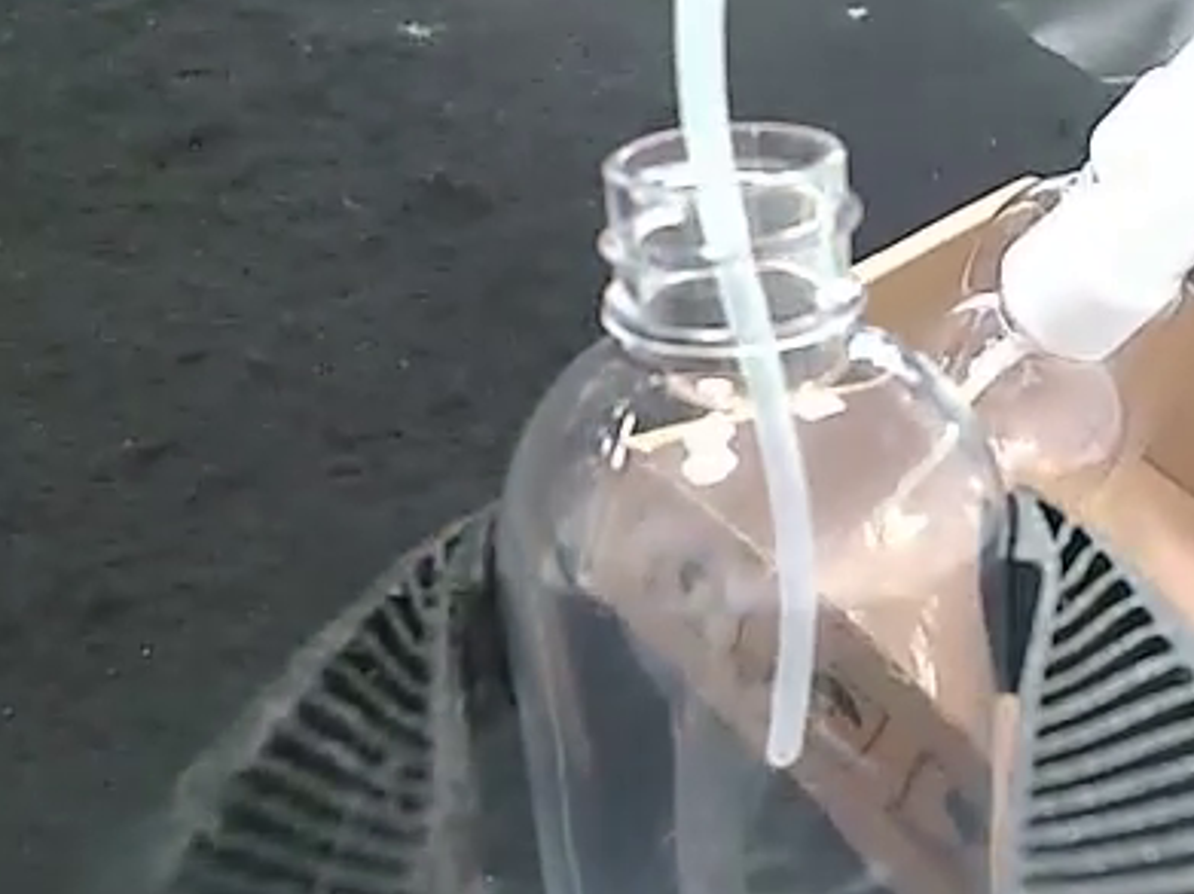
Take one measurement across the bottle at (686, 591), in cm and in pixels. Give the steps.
Real size ≈ 4.0 cm
Endpoints: (505, 591), (978, 591)
Apparent size = 978 - 505 = 473 px
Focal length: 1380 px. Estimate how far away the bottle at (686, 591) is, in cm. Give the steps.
Depth = focal length * real size / apparent size = 1380 * 4.0 / 473 = 11.7 cm
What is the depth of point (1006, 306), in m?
0.216
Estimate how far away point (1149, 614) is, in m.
0.109
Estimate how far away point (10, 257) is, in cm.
29.4
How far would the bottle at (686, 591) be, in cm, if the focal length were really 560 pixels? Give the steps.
Depth = focal length * real size / apparent size = 560 * 4.0 / 473 = 4.7 cm
